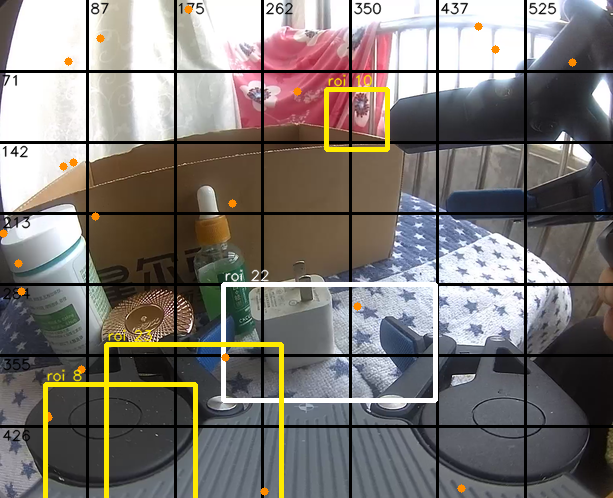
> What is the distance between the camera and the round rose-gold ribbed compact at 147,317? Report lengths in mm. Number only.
125
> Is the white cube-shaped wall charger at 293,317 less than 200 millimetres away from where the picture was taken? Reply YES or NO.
YES
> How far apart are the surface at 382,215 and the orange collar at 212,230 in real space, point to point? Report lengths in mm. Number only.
131
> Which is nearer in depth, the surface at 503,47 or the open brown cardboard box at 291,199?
open brown cardboard box at 291,199
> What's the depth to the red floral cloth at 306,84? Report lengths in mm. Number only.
1168
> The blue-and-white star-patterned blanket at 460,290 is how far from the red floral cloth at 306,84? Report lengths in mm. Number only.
1265
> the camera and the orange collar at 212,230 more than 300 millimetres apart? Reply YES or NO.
NO
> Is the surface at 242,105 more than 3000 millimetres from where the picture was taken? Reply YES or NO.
NO
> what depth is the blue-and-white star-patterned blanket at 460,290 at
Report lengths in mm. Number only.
203
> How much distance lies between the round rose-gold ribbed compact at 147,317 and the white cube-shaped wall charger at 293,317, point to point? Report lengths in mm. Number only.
73
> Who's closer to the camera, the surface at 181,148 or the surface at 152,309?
surface at 152,309
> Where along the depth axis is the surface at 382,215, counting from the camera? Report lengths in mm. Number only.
217
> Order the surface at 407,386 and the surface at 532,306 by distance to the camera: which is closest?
surface at 407,386
